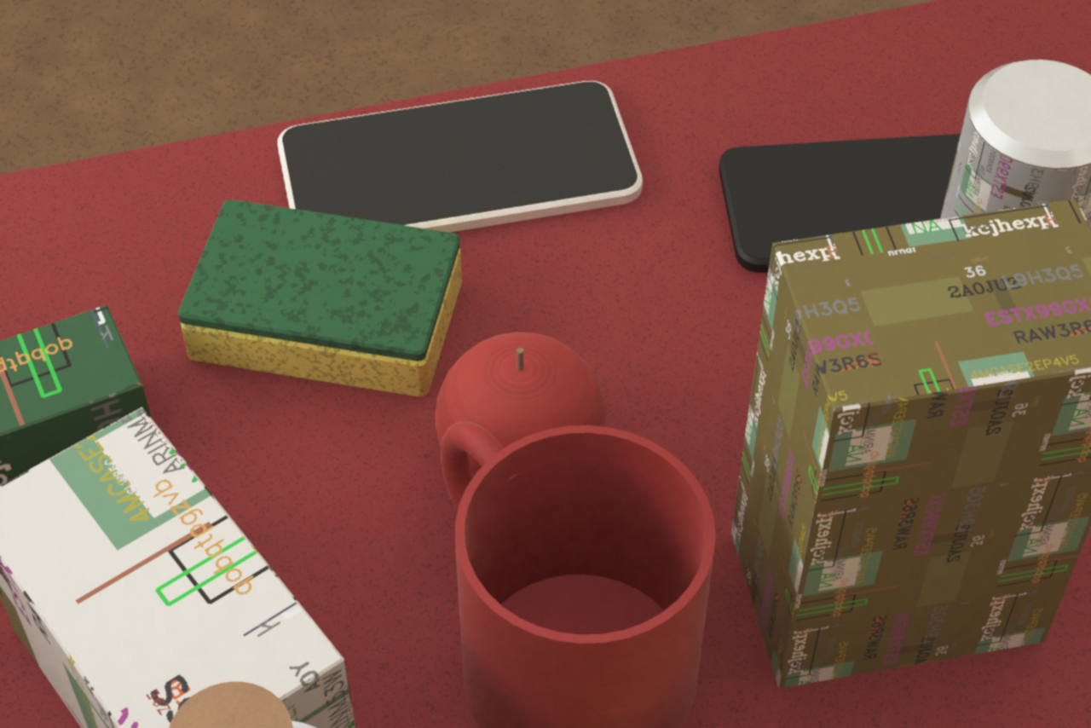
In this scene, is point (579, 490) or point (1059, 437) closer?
point (1059, 437)

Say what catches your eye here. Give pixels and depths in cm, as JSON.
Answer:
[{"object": "box", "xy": [918, 441], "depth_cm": 56.0}, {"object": "sponge", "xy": [322, 297], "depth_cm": 73.9}]

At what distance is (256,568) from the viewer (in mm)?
603

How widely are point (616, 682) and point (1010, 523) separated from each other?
0.135 metres

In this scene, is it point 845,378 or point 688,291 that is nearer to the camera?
point 845,378

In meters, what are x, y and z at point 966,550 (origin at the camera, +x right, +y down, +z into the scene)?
(0.136, 0.060, 0.616)

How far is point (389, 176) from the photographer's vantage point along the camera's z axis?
80.8 centimetres

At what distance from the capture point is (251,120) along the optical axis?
7.188ft

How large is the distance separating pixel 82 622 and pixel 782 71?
42.5cm

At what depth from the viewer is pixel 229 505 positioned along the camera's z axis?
2.340 feet

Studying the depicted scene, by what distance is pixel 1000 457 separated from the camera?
1.890 feet

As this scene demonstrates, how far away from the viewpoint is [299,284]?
0.743 m

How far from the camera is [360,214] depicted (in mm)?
795

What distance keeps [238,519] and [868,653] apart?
0.771 ft

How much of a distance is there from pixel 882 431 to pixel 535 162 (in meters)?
0.299

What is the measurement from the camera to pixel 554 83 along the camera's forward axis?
2.808ft

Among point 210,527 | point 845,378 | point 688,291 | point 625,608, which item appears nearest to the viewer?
point 845,378

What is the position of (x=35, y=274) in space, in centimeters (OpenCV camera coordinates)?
(-21.0, -3.7, 78.4)
